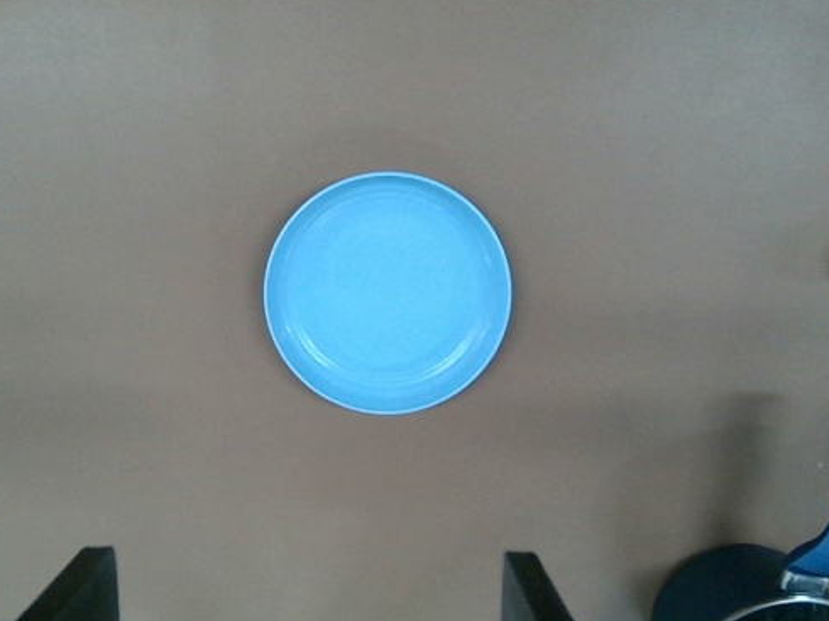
Can you confirm the jaws are lined up with the blue plate at (386, 274) to within 2.9 centimeters? Answer in JSON. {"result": false}
how far is the blue plate at (386, 274) in front of gripper along the direction its pointing
Answer in centimeters. Answer in JSON. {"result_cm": 38.1}
